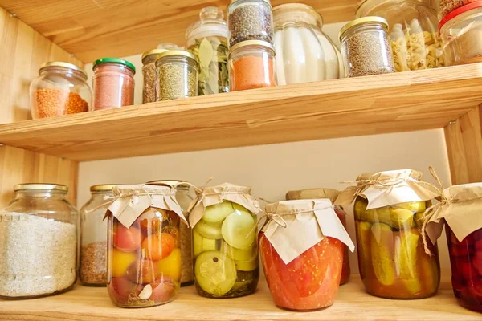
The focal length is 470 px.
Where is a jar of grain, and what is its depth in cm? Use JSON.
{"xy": [184, 229], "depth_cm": 75.0}
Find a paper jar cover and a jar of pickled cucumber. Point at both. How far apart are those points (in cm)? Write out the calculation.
Paper jar cover: pixel (389, 188), depth ≈ 61.7 cm
Jar of pickled cucumber: pixel (394, 235), depth ≈ 61.1 cm
Gap across the image ≈ 6.0 cm
Depth gap = 61.7 - 61.1 = 0.6 cm
Total distance = √(gap across the image² + depth gap²) = √(6.0² + 0.6²) = 6.0 cm
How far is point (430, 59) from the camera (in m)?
0.65
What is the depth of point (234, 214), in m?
0.67
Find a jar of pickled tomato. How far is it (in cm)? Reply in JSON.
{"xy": [144, 245], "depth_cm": 63.5}
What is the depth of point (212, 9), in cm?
79.3
